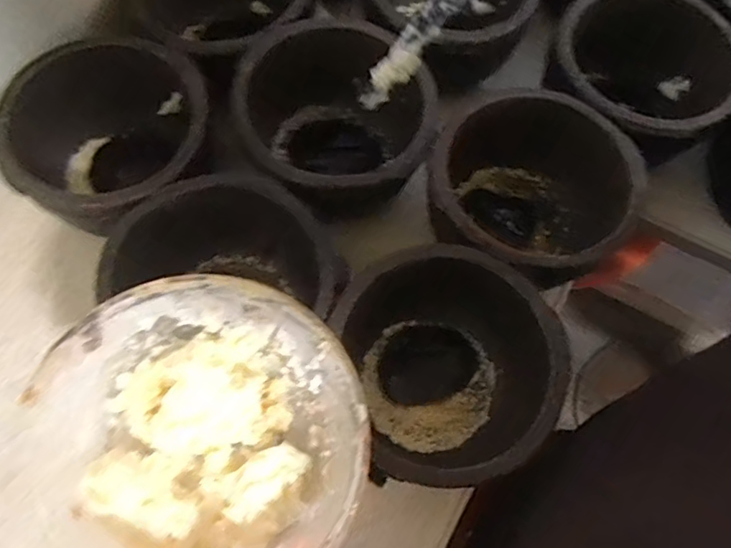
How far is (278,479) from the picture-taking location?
0.283m

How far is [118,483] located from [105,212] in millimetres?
191

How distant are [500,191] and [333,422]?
274 millimetres

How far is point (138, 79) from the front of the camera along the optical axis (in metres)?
0.486

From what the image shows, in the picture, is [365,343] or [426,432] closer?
[426,432]

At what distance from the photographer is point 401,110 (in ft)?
1.601

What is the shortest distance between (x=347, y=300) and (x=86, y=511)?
180 mm

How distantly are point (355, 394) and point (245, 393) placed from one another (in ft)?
0.192

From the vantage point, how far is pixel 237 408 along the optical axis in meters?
0.285

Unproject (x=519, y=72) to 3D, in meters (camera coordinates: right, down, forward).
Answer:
(0.142, -0.186, 0.526)

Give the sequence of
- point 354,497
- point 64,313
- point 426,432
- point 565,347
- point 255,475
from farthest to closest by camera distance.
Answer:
point 64,313 → point 426,432 → point 565,347 → point 255,475 → point 354,497

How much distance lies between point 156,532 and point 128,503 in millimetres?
18

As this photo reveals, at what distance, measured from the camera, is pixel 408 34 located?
0.346m

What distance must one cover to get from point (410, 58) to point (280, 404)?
0.716ft

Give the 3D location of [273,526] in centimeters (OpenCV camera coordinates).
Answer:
(-4.4, 12.1, 27.3)

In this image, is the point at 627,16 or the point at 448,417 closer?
the point at 448,417

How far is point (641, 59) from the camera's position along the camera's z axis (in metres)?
0.508

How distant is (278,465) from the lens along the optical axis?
28.6 cm

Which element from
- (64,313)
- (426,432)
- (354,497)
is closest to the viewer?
(354,497)

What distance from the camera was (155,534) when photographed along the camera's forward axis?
25.8 cm

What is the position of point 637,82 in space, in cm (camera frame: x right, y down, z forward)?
(24.9, -17.6, 52.3)

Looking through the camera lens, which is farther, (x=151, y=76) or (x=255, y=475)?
(x=151, y=76)

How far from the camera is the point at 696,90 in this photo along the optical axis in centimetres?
50.3
